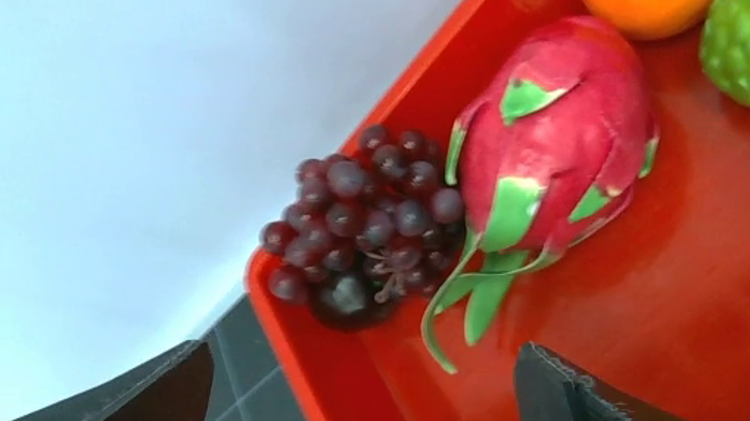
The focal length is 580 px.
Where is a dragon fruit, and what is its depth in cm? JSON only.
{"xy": [550, 152], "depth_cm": 26.6}
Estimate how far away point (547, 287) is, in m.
0.34
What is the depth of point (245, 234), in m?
0.49
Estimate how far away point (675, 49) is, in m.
0.32
